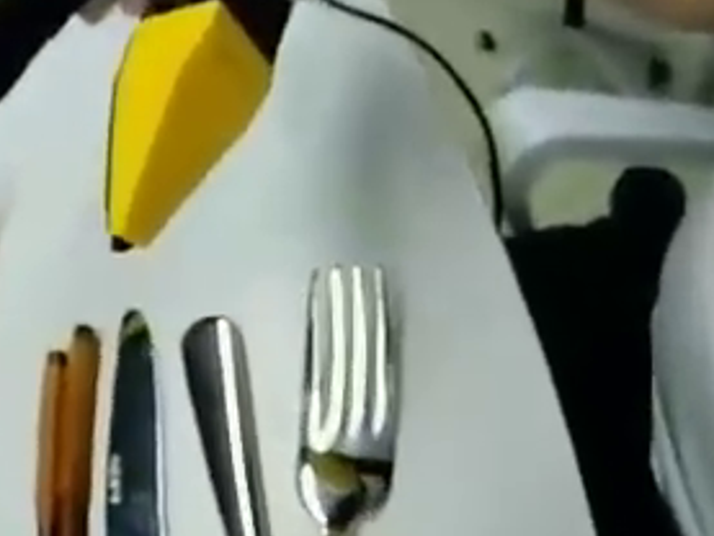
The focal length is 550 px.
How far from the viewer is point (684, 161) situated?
34.3cm

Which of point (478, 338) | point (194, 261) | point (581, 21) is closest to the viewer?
point (478, 338)

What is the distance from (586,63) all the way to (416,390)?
140.4 centimetres

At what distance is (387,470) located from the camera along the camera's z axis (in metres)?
0.131

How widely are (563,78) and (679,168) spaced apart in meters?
1.031

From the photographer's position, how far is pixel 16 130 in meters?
0.277

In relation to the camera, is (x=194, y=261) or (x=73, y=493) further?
(x=194, y=261)

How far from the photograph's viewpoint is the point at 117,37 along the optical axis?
1.063 feet

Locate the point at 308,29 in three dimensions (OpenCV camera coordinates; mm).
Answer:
(-24, -130, 276)

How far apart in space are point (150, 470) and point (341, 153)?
13.2 cm

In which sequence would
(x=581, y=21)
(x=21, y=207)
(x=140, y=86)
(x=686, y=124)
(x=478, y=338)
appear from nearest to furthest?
(x=140, y=86) → (x=478, y=338) → (x=21, y=207) → (x=686, y=124) → (x=581, y=21)

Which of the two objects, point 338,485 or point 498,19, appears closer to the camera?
point 338,485

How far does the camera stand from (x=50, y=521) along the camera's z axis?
12.8 cm

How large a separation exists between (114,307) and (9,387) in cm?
5.1

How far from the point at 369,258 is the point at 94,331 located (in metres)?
0.097

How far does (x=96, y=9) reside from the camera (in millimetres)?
159

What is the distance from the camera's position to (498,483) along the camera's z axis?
0.125 meters

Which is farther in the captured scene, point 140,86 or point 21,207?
point 21,207

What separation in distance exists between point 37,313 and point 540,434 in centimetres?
17.9

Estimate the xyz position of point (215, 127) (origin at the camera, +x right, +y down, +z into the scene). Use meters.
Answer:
(-0.025, -0.026, 0.096)

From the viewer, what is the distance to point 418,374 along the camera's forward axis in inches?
5.77

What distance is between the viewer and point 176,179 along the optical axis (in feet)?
0.300

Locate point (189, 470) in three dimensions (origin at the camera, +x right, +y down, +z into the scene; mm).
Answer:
(-46, 55, 138)
